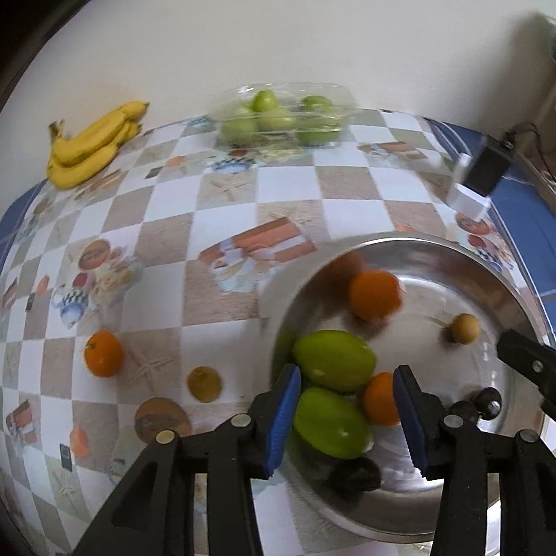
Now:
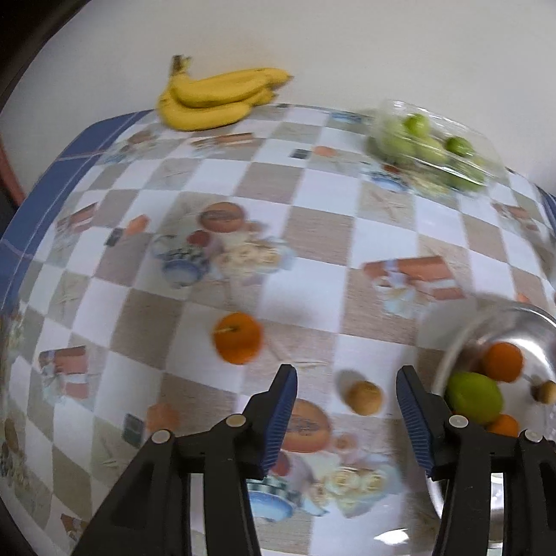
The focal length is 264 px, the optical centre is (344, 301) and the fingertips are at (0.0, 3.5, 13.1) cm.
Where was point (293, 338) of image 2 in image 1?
[146, 342]
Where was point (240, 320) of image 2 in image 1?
[97, 337]
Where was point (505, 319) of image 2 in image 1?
[363, 256]
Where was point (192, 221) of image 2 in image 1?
[75, 267]
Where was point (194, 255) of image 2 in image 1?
[77, 295]
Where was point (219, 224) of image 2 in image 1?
[92, 262]
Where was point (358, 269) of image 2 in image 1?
[196, 259]
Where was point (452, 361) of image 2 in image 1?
[283, 322]
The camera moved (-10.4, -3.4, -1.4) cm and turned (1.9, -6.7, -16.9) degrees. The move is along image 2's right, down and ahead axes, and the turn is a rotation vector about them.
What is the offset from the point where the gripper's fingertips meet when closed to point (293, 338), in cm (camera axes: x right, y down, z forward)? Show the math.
Match in image 1: (146, 342)
Lens distortion: too large to triangulate
Estimated depth: about 19.8 cm
Right of the camera = (x - centre x) * depth / focal length = (293 - 344) * 19.8 / 264 = -3.8 cm
Down from the camera = (y - centre y) * depth / focal length = (338 - 301) * 19.8 / 264 = 2.8 cm
From the fingertips = (right, down, depth) - fingertips = (-3.8, 2.8, 19.8) - (0.0, 3.5, 13.1) = (-3.8, -0.7, 6.7) cm
Would closing now pinch that exact spot? no
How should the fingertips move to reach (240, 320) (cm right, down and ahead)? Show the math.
Match in image 1: (97, 337)
Lens distortion: too large to triangulate
Estimated depth: about 16.8 cm
Right of the camera: about -7.0 cm
Down from the camera: about 1.3 cm
From the fingertips = (right, down, depth) - fingertips = (-7.0, 1.3, 16.8) - (0.0, 3.5, 13.1) = (-7.0, -2.2, 3.7) cm
Would closing now pinch that exact spot? no
